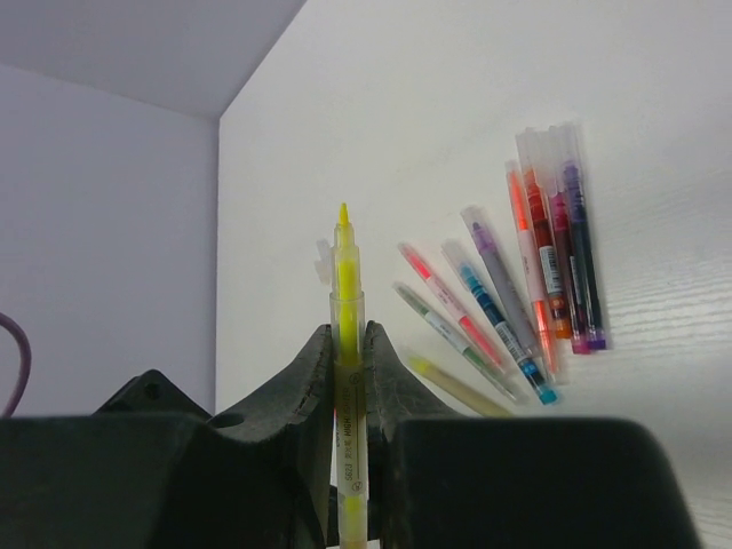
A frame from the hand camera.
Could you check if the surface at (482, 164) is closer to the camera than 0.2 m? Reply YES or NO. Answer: NO
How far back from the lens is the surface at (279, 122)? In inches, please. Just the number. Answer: 25.6
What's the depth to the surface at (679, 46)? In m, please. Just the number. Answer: 0.236
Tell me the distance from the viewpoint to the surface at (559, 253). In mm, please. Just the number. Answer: 275
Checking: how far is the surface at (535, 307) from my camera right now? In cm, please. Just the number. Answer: 28.5
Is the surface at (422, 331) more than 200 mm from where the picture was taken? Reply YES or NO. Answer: YES
